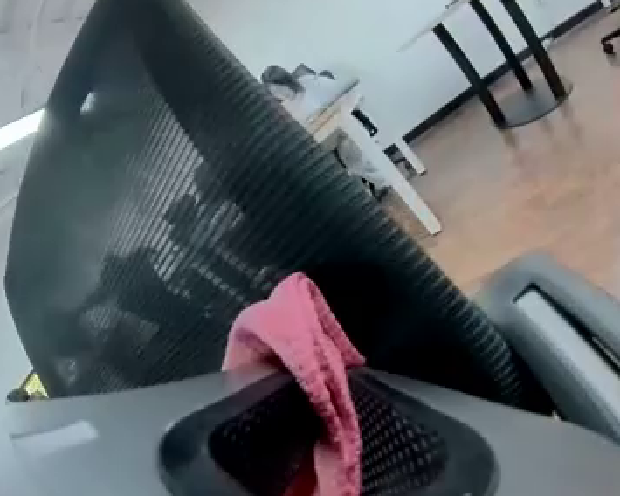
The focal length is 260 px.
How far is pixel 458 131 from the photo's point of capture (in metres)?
1.615

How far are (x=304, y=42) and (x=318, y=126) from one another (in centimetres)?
150.0

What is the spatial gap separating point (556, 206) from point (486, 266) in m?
0.346

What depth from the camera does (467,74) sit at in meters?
1.146

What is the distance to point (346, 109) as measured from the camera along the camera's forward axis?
94.2 centimetres

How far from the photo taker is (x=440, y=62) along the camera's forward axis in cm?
165.5

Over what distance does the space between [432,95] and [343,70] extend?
0.787m

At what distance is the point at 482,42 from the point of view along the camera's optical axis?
1501 mm

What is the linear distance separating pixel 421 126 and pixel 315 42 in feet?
3.831

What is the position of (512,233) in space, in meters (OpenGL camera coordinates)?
(0.746, 0.043, -0.812)

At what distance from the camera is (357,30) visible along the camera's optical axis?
167.1 centimetres

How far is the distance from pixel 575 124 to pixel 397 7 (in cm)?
156.4

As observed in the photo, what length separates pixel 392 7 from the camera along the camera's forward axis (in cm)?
148.5

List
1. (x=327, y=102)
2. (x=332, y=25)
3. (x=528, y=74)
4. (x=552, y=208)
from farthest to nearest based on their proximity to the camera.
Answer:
(x=332, y=25) → (x=528, y=74) → (x=327, y=102) → (x=552, y=208)

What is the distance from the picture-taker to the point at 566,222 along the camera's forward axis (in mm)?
645

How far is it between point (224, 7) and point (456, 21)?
1.990 m

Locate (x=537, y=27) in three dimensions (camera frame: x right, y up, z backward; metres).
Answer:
(1.790, 1.755, -1.227)

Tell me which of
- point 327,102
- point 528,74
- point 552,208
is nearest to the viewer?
point 552,208

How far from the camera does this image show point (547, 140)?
89.2 cm

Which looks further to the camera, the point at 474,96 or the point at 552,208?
the point at 474,96

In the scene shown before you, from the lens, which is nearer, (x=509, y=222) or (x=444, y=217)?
(x=509, y=222)

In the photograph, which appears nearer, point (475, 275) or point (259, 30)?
point (475, 275)

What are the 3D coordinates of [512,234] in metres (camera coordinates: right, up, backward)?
(0.741, 0.037, -0.808)
